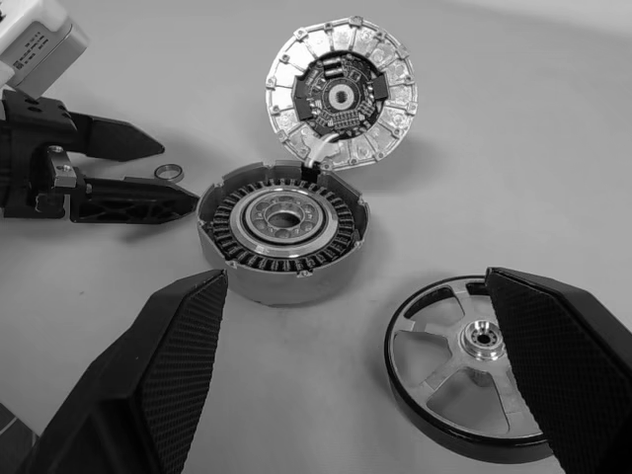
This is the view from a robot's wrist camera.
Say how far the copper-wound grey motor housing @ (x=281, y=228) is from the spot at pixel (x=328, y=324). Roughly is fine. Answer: Somewhere around 56 millimetres.
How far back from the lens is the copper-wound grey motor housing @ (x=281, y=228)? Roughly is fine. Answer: 210 millimetres.
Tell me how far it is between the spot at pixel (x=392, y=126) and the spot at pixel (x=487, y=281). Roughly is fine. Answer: Straight line: 158 millimetres.
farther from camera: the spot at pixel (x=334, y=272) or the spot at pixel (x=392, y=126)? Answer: I'd go with the spot at pixel (x=392, y=126).
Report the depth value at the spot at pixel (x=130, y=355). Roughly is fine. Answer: Approximately 60 millimetres.
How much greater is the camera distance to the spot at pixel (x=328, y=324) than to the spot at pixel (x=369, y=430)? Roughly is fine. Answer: The gap is 34 millimetres.
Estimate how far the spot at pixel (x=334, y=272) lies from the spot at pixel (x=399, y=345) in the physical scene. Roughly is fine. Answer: roughly 46 millimetres
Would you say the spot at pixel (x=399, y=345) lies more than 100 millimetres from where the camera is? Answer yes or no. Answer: Yes
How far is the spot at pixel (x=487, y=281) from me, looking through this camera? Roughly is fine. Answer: Close to 102 millimetres.
